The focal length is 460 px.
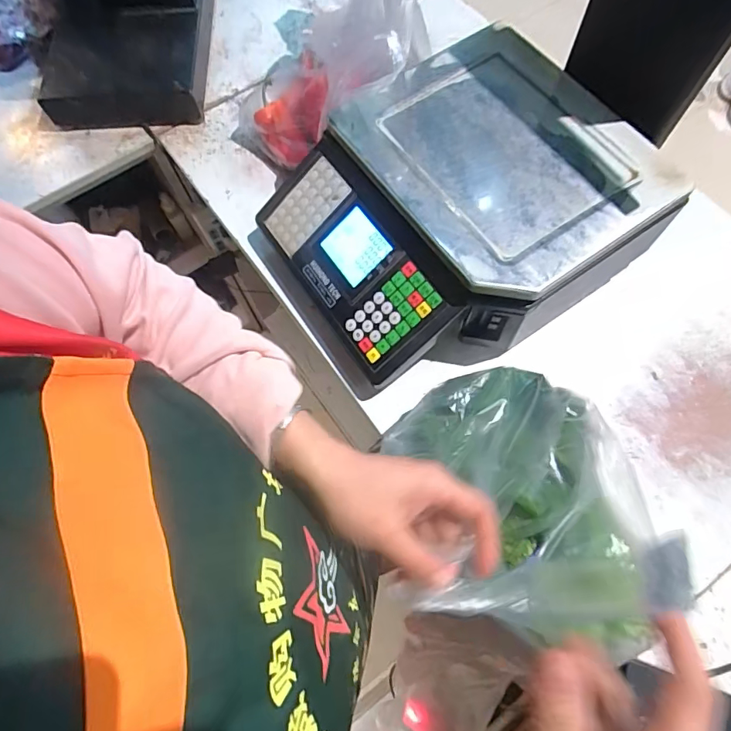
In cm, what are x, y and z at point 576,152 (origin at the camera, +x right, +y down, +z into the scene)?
(24.3, -24.6, 53.7)

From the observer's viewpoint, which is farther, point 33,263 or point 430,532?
point 430,532

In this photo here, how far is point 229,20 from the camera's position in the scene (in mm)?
874

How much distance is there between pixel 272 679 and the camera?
0.23 meters

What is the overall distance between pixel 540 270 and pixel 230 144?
55.9 cm

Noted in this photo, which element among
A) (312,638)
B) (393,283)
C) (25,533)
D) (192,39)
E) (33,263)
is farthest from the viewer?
(192,39)

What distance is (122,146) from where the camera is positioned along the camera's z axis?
77.9 cm

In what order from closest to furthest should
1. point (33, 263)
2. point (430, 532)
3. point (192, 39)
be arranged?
point (33, 263) < point (430, 532) < point (192, 39)

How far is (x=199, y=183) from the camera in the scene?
2.434 ft

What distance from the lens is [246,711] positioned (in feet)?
0.69

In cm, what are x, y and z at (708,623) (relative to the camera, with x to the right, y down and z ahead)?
(37.6, 28.2, 50.9)

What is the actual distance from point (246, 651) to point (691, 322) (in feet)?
2.16

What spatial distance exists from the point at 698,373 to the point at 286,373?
552 mm

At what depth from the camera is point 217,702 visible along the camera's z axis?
20.0 centimetres

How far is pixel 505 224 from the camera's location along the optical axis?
513 mm

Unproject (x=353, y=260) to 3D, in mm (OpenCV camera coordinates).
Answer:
(-15, -134, 592)

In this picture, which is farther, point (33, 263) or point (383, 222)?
point (383, 222)

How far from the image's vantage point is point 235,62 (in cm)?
83.7

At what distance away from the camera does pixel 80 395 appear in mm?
206

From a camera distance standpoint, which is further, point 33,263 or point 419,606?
point 419,606

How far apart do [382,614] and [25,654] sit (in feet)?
4.05

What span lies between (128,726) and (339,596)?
0.18 meters
